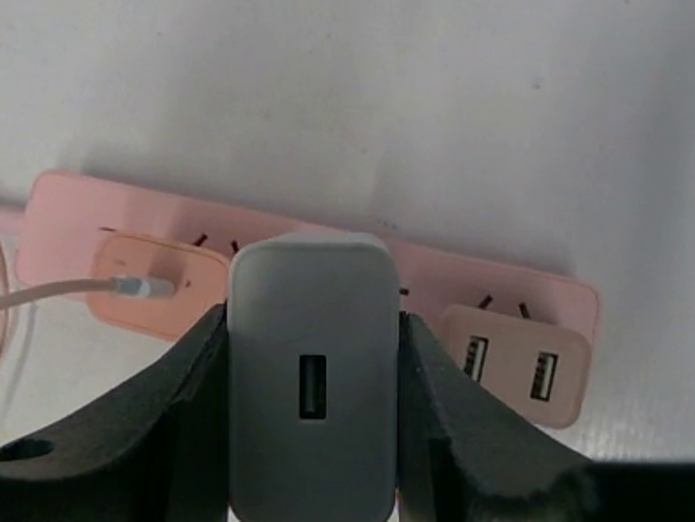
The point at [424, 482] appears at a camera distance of nine centimetres.
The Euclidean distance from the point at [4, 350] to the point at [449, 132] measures nineteen centimetres.
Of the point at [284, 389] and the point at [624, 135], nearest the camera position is the point at [284, 389].
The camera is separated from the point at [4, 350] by twenty-seven centimetres.
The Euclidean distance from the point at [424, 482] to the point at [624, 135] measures twenty centimetres.
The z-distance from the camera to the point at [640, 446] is twenty-four centimetres.
